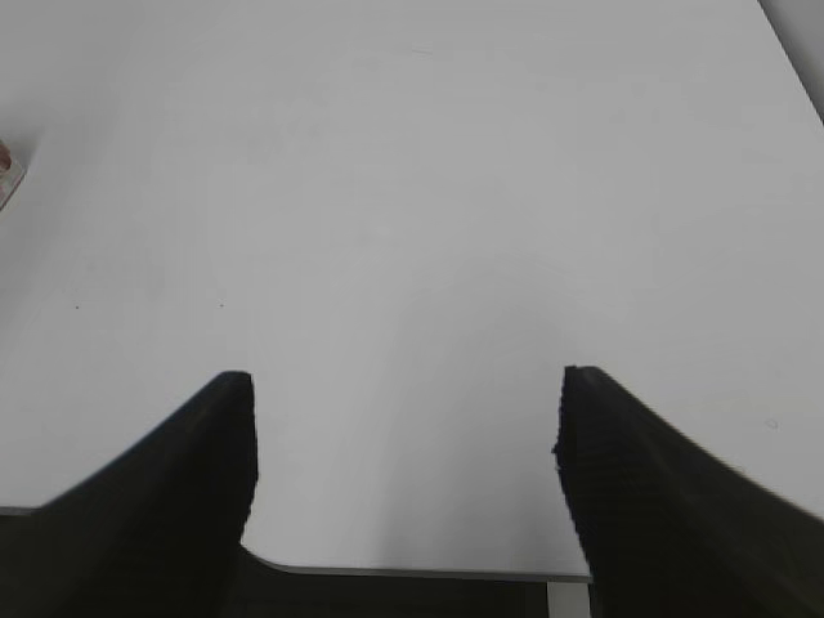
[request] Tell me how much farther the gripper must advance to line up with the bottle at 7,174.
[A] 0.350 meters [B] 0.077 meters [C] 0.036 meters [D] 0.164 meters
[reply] A
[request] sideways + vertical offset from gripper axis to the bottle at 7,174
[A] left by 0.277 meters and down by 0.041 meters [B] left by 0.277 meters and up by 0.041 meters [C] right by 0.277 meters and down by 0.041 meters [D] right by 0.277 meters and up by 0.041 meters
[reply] A
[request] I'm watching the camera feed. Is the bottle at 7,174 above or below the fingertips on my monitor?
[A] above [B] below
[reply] A
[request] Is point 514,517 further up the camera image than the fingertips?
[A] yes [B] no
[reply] B
